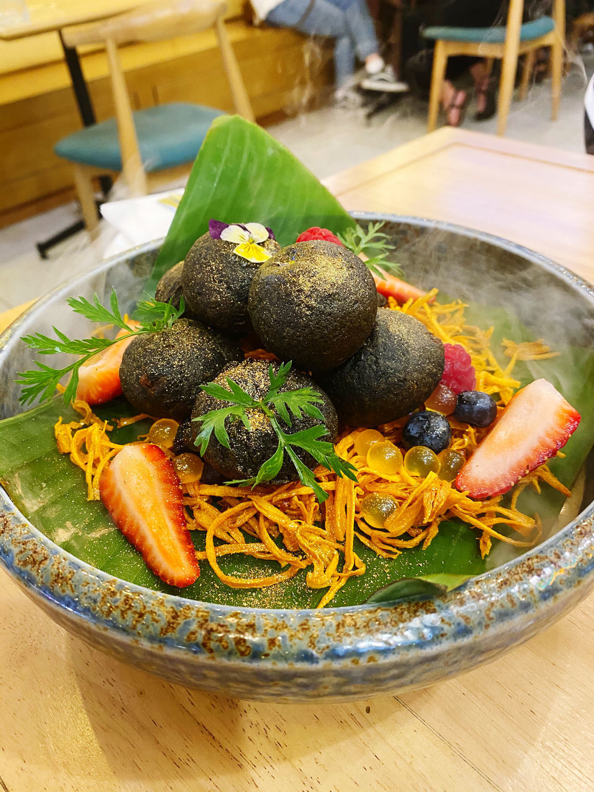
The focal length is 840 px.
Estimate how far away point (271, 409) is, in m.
0.28
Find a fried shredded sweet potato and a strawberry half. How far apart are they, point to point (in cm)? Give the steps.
Fried shredded sweet potato: at (340, 515), depth ≈ 28.6 cm
Strawberry half: at (151, 511), depth ≈ 28.3 cm
Gap across the image ≈ 6.4 cm
Depth gap = 28.6 - 28.3 = 0.3 cm
Total distance = √(gap across the image² + depth gap²) = √(6.4² + 0.3²) = 6.4 cm
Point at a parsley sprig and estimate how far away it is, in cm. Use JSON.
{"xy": [88, 346], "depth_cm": 31.3}
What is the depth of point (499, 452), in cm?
29.9
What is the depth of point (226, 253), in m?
0.31
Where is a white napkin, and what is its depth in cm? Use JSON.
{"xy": [139, 219], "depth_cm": 48.8}
